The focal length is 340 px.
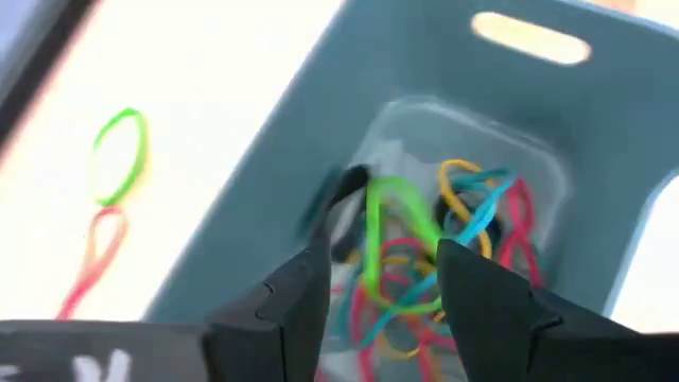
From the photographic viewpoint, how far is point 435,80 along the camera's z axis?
0.19m

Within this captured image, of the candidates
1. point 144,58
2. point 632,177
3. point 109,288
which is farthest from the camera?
point 144,58

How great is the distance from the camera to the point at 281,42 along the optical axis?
0.783ft

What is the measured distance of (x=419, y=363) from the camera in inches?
6.56

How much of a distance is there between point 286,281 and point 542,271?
146 millimetres

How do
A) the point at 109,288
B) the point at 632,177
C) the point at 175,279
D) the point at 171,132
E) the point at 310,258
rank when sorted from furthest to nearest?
the point at 171,132
the point at 109,288
the point at 632,177
the point at 175,279
the point at 310,258

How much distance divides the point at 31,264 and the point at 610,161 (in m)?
0.34

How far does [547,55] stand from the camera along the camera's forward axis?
0.15 m

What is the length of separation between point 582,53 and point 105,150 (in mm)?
283

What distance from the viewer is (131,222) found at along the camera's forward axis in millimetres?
219

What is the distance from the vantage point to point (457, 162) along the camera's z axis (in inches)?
7.39

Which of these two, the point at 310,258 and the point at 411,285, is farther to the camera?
the point at 411,285

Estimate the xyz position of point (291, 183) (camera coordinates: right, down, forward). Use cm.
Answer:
(-2.4, -0.5, 15.9)

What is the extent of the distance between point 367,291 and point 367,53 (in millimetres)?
117

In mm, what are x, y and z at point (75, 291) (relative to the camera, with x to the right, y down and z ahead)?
(-166, 60, 211)

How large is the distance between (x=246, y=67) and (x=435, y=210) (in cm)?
16.1

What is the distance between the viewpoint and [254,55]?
0.24 meters

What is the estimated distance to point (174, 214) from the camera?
215 mm

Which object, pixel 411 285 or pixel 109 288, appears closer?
pixel 411 285

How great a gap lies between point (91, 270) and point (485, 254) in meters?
0.23

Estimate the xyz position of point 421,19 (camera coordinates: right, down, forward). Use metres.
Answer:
(0.036, -0.080, 0.155)

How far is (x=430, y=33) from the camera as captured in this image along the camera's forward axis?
0.16 metres

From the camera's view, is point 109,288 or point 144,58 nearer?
point 109,288
